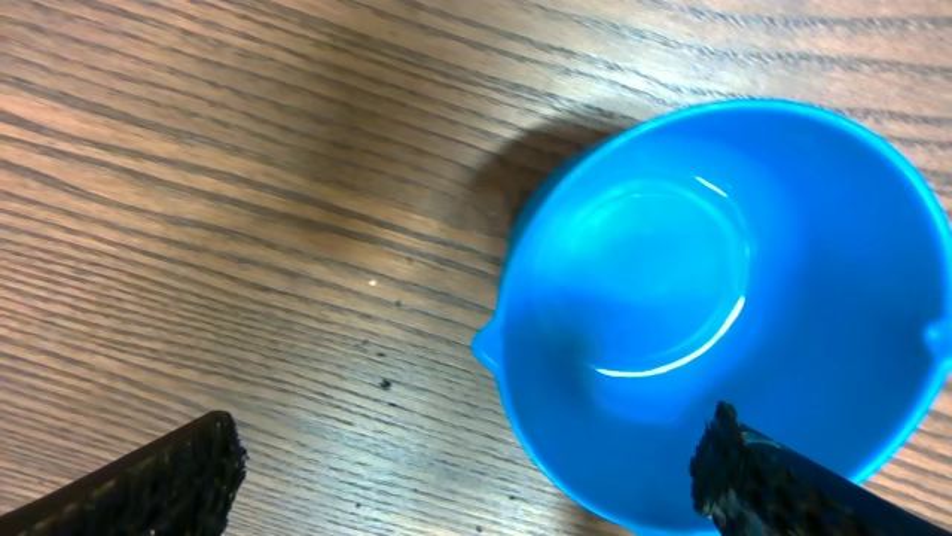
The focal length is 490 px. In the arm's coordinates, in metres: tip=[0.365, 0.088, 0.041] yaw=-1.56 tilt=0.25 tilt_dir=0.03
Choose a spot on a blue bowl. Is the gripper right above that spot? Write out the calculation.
Blue bowl: pixel (725, 273)
Going straight down, the gripper lands at: (475, 350)
Offset right in the picture: about 0.069 m
Offset up in the picture: about 0.025 m
Picture right, in the arm's axes = (cos(yaw), sin(yaw)) = (cos(-1.56), sin(-1.56)) = (0.011, -1.000)
Picture up, in the arm's axes = (-sin(yaw), cos(yaw)) = (1.000, 0.011)
Move = offset right * picture right + offset up * picture up = 0.069 * (0.011, -1.000) + 0.025 * (1.000, 0.011) = (0.026, -0.069) m
Target = tip + move = (0.365, 0.088) + (0.026, -0.069) = (0.391, 0.019) m
Distance to move = sqrt(0.026^2 + (-0.069)^2) = 0.074 m
Lined up (within 0.02 m)? 0.074 >= 0.02, so no
